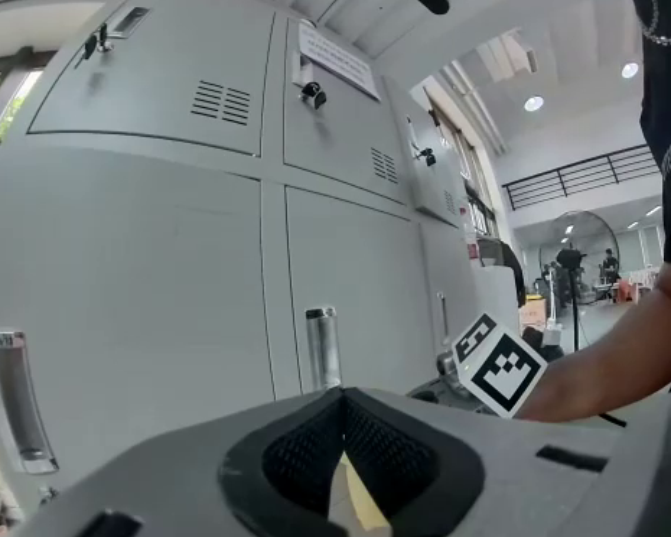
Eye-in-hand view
What's the range from the camera to the spot at (410, 179) in cm?
45.0 cm.
I want to know how far the spot at (289, 269) is from the camera. [cm]
23.7 cm.
How far into the scene is the locker doors located at (163, 290), counting from the camera in cm?
15.4 cm.
Judge whether the spot at (341, 383) lies more than 10 cm away from the camera. Return a boolean.
True
farther from camera: the spot at (407, 376) or the spot at (436, 420)?
The spot at (407, 376).
Could you tell me how far apart the locker doors located at (163, 290) and the spot at (407, 376) really are in cm?
35.5 cm.
Depth to the spot at (218, 387), please. [cm]
16.6 cm.
Give me the depth of the spot at (248, 270). [cm]
20.7 cm.
